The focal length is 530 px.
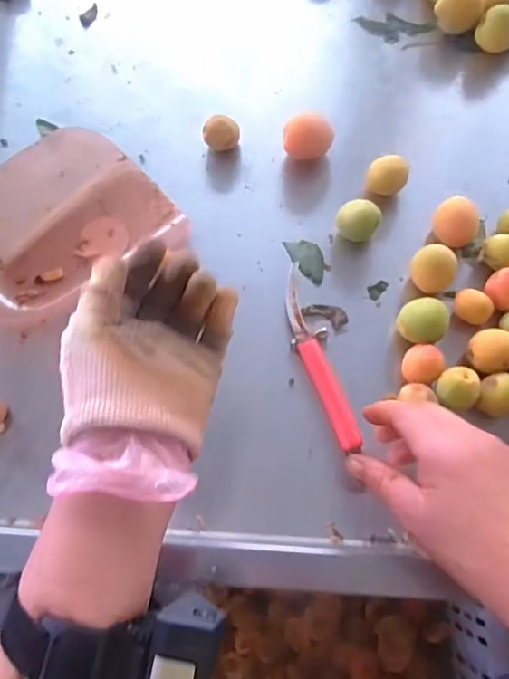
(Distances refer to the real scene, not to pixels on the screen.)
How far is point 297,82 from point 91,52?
22.4 centimetres

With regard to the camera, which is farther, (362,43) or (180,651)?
(362,43)

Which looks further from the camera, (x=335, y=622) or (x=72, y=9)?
(x=335, y=622)

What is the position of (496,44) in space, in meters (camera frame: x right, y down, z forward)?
(0.252, -0.307, 0.548)

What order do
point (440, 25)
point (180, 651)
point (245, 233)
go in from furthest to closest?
point (440, 25)
point (245, 233)
point (180, 651)

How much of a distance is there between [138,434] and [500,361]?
0.30 metres

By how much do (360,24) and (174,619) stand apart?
607mm

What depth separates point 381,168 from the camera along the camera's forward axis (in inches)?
19.06

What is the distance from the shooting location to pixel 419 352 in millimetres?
429

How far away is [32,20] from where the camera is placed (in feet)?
1.94

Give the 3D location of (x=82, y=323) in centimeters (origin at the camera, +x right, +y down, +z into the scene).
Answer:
(-9.3, -0.9, 28.5)

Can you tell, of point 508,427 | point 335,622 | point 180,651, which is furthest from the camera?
point 335,622

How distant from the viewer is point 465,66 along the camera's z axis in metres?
0.57

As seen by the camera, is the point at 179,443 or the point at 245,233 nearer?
the point at 179,443

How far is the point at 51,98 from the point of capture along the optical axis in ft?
1.79

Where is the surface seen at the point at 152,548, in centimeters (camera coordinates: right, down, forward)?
(-5.2, 10.8, 27.1)

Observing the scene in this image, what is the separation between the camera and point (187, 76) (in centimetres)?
56.5

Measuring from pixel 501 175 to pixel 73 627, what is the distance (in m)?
0.52

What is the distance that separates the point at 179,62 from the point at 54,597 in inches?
20.87

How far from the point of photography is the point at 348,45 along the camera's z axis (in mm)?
574

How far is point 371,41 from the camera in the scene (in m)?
0.57

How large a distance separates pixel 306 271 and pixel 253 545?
0.24 m

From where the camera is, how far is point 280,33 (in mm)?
592
